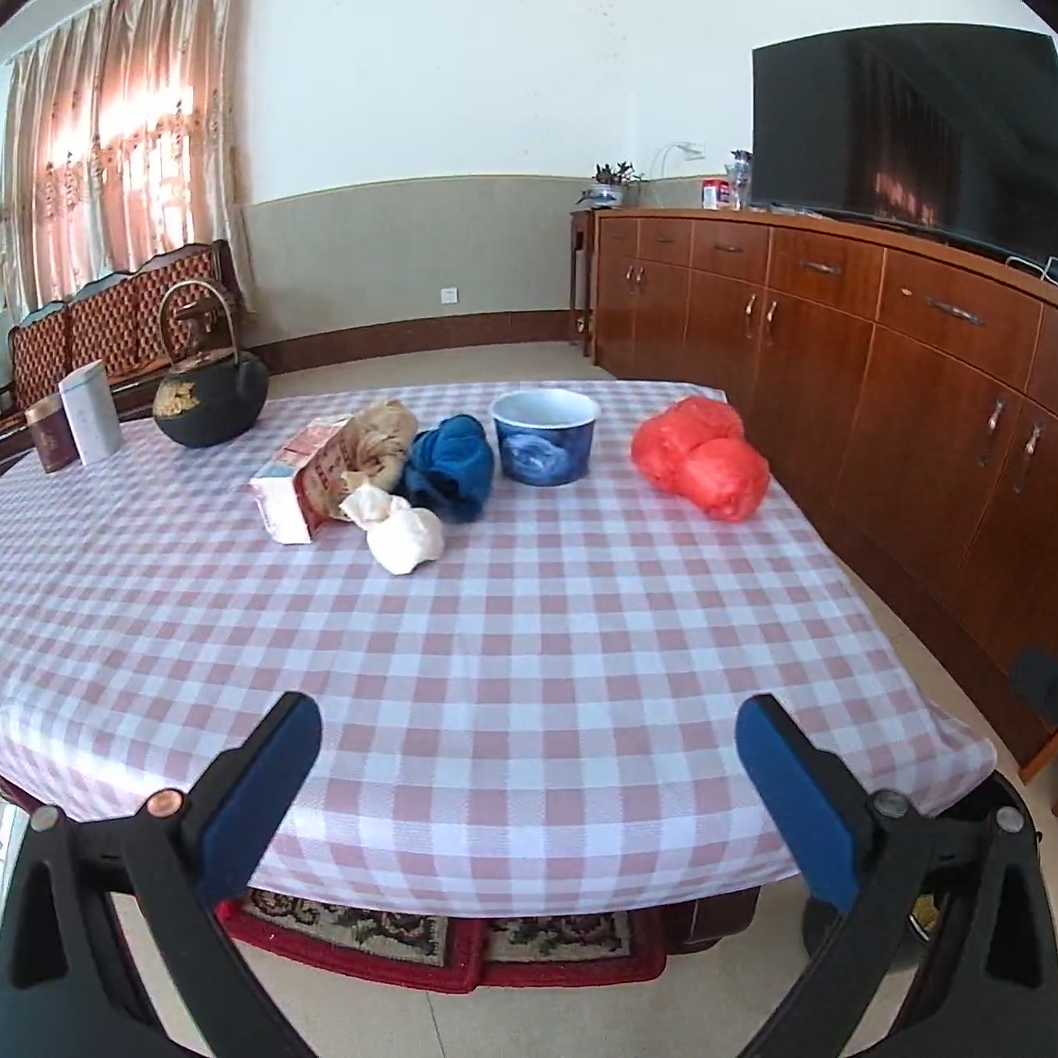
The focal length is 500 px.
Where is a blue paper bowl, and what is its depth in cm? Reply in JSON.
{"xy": [544, 436], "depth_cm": 33.8}
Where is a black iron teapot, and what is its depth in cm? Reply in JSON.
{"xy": [213, 391], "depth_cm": 43.3}
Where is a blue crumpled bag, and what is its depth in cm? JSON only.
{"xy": [453, 465], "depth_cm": 32.8}
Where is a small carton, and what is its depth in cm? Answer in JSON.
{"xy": [286, 497], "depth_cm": 29.4}
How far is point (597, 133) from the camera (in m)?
1.957
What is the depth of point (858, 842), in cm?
5.4
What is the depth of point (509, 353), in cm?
244.4
